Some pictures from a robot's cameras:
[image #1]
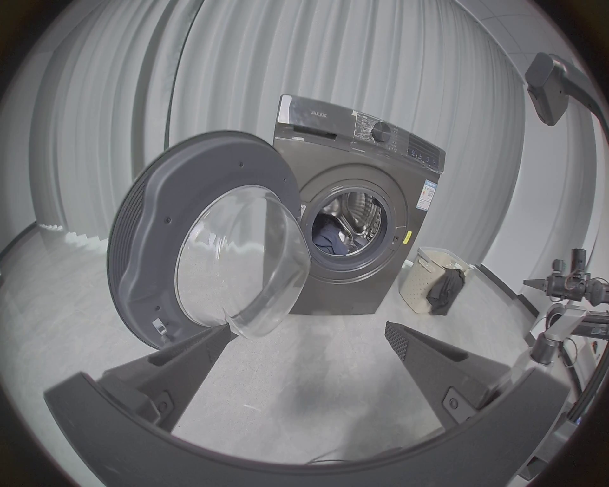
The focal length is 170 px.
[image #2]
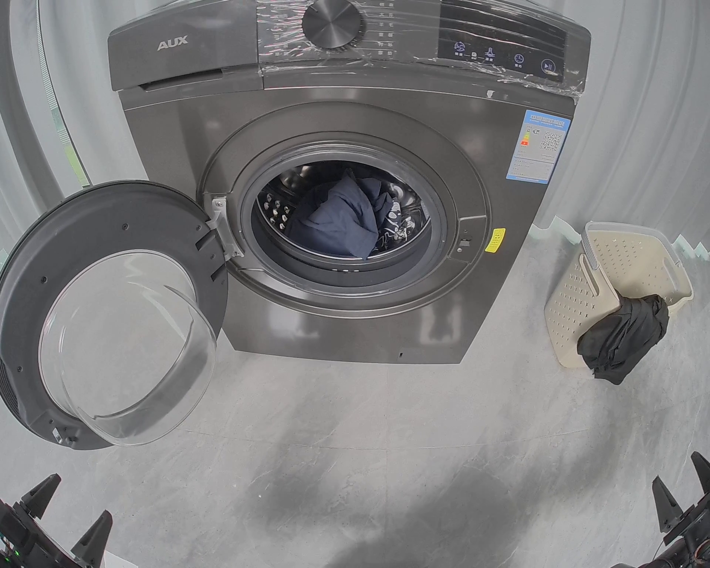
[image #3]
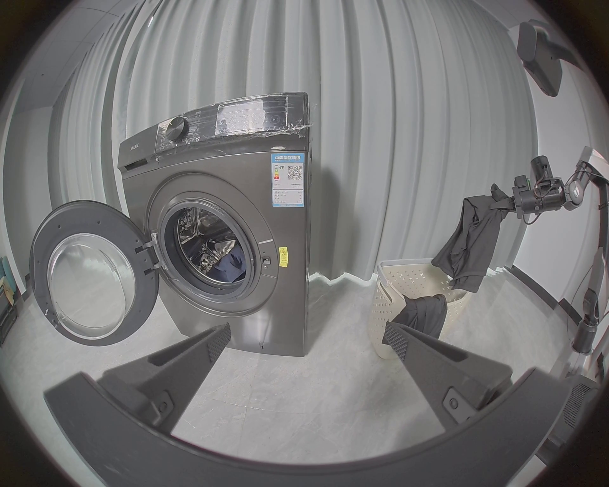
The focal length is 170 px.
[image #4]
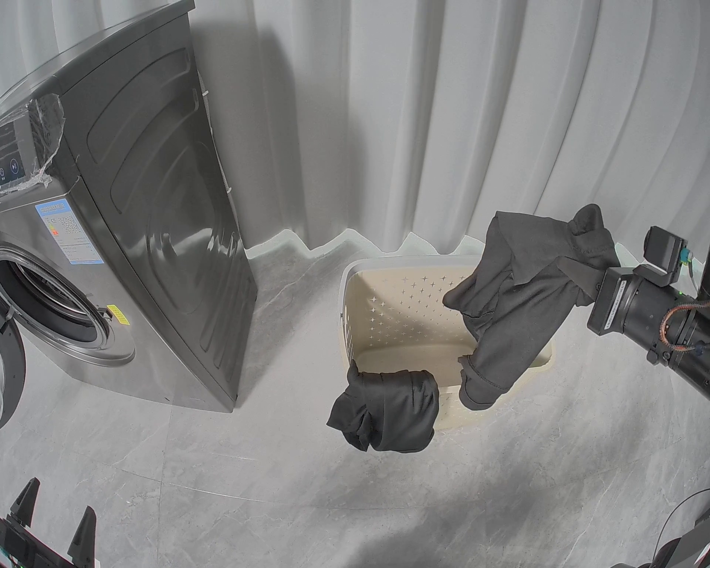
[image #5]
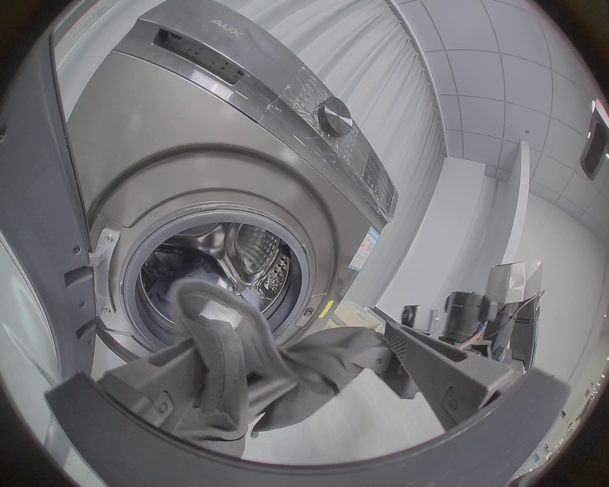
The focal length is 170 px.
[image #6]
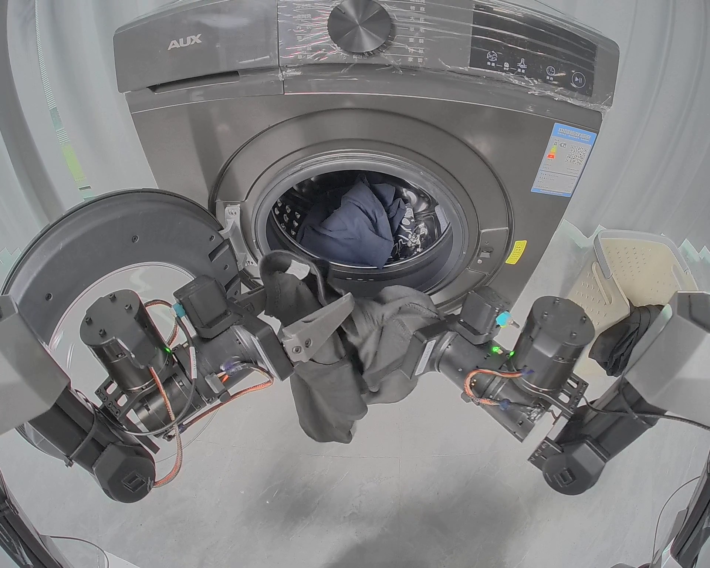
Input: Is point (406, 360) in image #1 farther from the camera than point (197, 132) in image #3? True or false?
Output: False.
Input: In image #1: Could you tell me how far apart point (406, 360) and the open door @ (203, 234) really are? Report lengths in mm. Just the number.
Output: 243
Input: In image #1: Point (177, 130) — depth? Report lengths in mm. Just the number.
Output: 681
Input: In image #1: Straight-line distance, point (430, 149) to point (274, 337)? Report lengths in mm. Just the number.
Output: 947
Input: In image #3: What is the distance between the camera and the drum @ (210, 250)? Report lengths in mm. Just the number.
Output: 767
